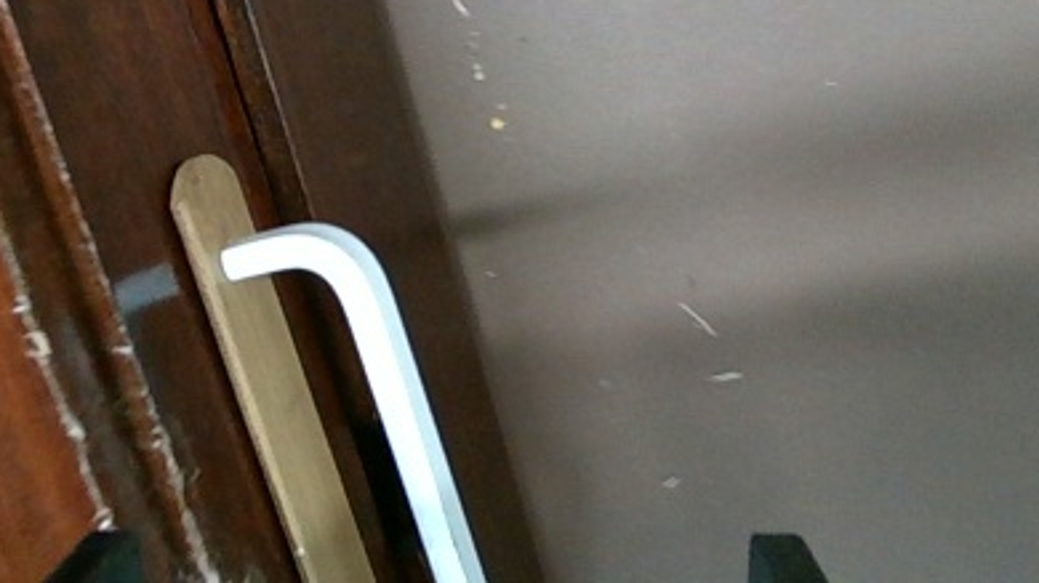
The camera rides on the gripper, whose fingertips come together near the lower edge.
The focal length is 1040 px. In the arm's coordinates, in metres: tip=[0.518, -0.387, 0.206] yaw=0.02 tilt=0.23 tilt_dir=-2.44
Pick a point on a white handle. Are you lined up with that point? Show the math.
White handle: at (411, 491)
Going straight down, the gripper lands at: (591, 204)
Offset right in the image ~ -0.020 m
Offset up in the image ~ -0.019 m
Image right, in the arm's axes = (cos(yaw), sin(yaw)) = (cos(0.02), sin(0.02)) = (1.000, 0.020)
Image up, in the arm's axes = (-sin(yaw), cos(yaw)) = (-0.020, 1.000)
Move = offset right * image right + offset up * image up = -0.020 * (1.000, 0.020) + (-0.019) * (-0.020, 1.000) = (-0.020, -0.019) m
New position = tip + move = (0.518, -0.387) + (-0.020, -0.019) = (0.498, -0.406) m
Length of the move = sqrt((-0.020)**2 + (-0.019)**2) = 0.028 m
Lined up (within 0.02 m)? 0.028 >= 0.02, so no
